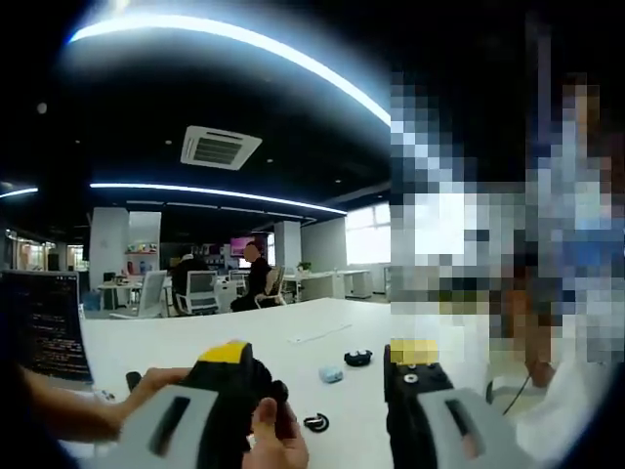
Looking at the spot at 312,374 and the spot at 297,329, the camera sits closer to the spot at 312,374.
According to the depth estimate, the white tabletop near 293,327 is 0.84 meters from the camera.
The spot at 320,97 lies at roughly 1.74 meters from the camera.
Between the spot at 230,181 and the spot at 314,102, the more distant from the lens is the spot at 230,181.
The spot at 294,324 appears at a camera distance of 0.87 meters.
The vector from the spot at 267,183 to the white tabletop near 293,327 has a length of 3.51 meters.
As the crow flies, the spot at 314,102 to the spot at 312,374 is 2.32 meters.
